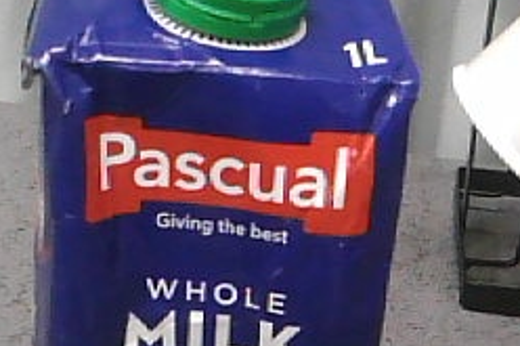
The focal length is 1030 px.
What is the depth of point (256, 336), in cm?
20.8
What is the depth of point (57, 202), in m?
0.194
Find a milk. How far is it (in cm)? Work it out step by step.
Pixel: (229, 97)
Edges: (38, 308), (382, 308)
Apparent size = 382 - 38 = 344 px
Real size ≈ 6.8 cm
Depth = focal length × real size / apparent size = 1030 × 6.8 / 344 = 20.4 cm
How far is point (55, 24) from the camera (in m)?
0.193
